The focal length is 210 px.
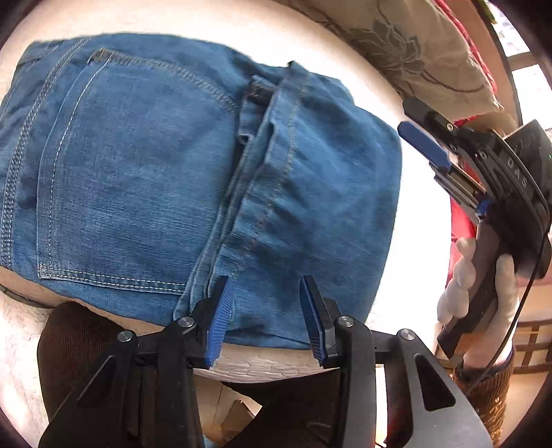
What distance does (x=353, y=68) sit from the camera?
221 mm

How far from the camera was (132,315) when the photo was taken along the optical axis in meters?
0.09

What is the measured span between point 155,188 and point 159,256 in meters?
0.04

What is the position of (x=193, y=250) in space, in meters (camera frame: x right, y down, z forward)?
(-0.039, 0.013, 0.110)

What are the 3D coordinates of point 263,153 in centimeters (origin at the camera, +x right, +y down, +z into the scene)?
(-0.2, -4.3, 12.0)

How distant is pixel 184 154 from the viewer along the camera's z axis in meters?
0.11

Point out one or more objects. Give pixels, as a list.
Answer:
- white quilted bed [276,31]
- person [86,344]
- blue jeans [137,165]

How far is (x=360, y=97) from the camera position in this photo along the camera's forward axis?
0.21m

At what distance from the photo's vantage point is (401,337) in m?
0.06

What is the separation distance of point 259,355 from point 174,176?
128mm

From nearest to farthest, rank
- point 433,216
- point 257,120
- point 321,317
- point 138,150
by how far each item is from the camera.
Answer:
point 321,317
point 138,150
point 257,120
point 433,216

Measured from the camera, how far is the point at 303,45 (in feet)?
0.58

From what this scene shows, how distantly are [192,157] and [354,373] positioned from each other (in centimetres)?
12.7

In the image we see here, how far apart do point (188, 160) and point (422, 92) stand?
51.8cm

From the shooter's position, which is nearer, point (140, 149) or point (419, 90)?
point (140, 149)

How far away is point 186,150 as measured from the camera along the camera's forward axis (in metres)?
0.11

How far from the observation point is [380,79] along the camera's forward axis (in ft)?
0.85

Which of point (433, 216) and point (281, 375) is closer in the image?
point (281, 375)
